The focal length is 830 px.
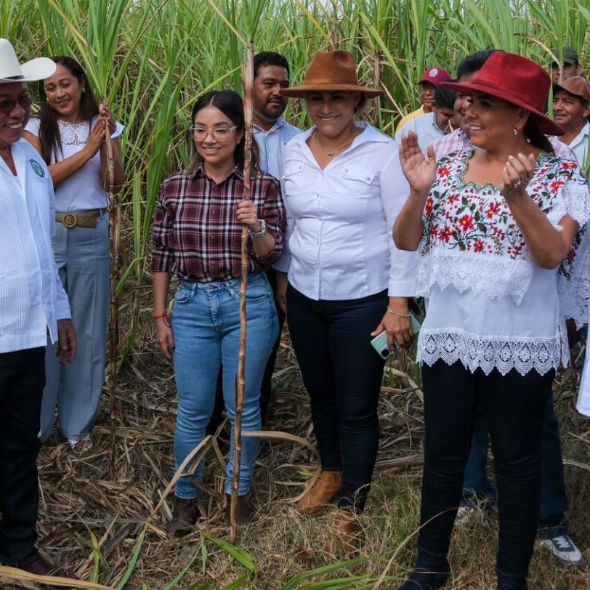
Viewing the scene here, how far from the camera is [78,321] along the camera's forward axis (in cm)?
345

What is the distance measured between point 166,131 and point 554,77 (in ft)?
5.17

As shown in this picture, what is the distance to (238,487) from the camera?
296cm

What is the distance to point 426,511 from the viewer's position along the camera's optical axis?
2.46 meters

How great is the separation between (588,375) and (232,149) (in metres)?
1.41

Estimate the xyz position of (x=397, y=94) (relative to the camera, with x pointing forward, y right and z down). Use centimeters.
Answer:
(425, 53, -103)

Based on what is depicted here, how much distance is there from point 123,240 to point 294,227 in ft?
5.52

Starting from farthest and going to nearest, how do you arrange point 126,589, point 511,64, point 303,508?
point 303,508
point 126,589
point 511,64

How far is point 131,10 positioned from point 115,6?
10.4ft

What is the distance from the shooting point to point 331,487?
124 inches

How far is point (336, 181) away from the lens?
271 cm

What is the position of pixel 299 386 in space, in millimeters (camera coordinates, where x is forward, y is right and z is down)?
(4216, 24, 465)

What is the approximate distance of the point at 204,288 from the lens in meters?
2.86

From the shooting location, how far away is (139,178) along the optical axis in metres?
3.72

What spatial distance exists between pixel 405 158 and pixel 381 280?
0.61 meters

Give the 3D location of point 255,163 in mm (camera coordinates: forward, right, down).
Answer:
(2914, -140, -464)

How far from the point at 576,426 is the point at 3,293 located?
253 cm

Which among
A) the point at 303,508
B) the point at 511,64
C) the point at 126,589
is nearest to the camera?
the point at 511,64

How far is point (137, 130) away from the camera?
456 centimetres

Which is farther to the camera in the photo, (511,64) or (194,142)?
(194,142)

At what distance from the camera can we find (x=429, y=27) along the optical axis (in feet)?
14.5

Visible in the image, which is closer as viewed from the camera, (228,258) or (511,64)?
(511,64)

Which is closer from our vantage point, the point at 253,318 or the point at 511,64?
the point at 511,64
